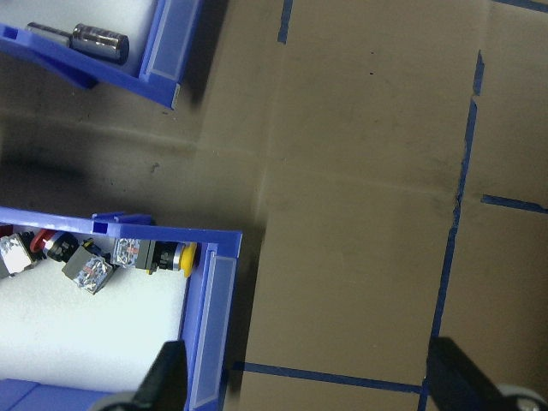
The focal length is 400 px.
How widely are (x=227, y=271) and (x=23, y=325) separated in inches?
9.11

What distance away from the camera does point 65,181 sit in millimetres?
439

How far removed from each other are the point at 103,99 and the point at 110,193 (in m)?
0.105

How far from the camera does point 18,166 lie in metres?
0.435

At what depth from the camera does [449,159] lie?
1.537ft

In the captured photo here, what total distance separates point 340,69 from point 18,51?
1.051ft

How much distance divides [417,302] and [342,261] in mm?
104

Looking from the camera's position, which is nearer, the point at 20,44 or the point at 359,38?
the point at 20,44

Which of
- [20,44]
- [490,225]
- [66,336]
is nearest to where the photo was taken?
[20,44]

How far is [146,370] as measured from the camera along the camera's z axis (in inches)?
17.22

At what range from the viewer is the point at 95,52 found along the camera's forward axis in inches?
15.37

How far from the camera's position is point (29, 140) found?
0.435 m

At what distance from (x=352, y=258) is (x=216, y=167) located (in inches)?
7.46

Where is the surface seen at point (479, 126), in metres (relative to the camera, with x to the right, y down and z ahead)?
(0.240, -0.094, 0.470)

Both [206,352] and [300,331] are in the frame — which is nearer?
[206,352]

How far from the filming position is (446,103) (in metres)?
0.467

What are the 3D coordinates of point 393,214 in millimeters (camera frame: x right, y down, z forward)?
(136, 11, 465)

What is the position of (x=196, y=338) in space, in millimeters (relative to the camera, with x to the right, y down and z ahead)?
(-78, 129, 380)

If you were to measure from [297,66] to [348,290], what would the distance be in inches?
10.49

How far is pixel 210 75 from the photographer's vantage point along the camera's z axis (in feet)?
1.468

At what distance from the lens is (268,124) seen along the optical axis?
0.453 meters

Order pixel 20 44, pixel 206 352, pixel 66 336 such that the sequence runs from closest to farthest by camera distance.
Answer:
pixel 20 44, pixel 206 352, pixel 66 336
